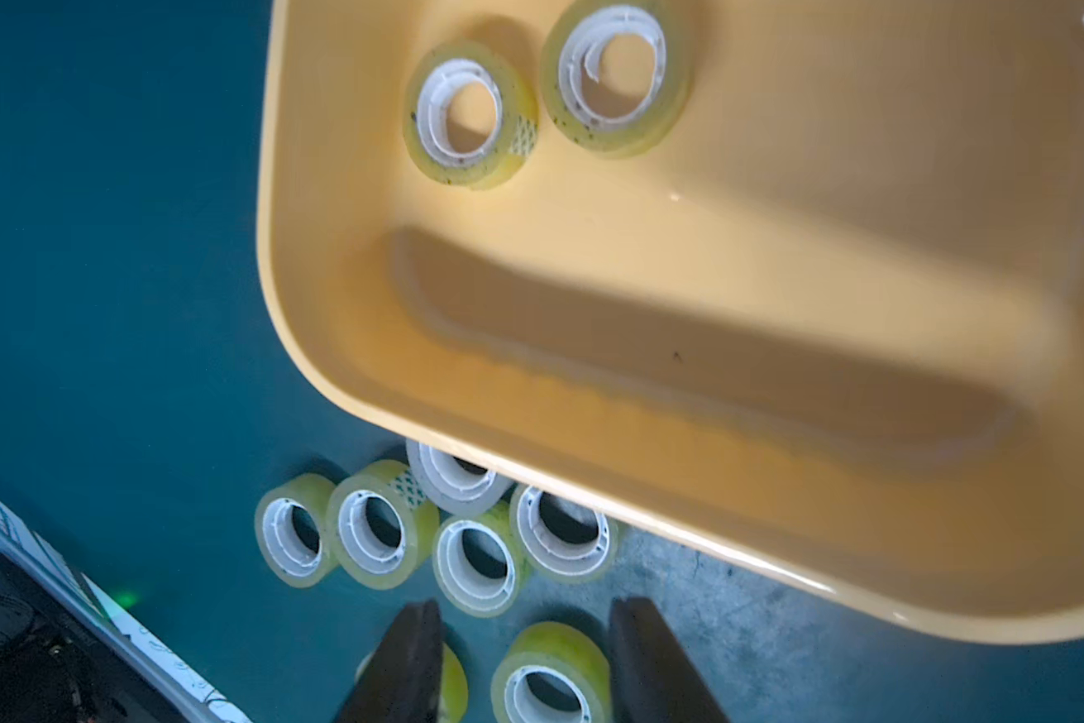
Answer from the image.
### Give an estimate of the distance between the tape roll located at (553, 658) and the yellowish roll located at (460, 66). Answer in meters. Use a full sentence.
As the crow flies, the tape roll located at (553, 658) to the yellowish roll located at (460, 66) is 0.212 m.

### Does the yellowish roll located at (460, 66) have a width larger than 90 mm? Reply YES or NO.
NO.

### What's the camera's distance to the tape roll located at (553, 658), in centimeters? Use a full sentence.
Seen from the camera, the tape roll located at (553, 658) lies at a depth of 22.1 cm.

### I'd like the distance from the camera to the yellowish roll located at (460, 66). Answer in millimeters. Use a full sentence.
Measured from the camera, the yellowish roll located at (460, 66) is 195 mm away.

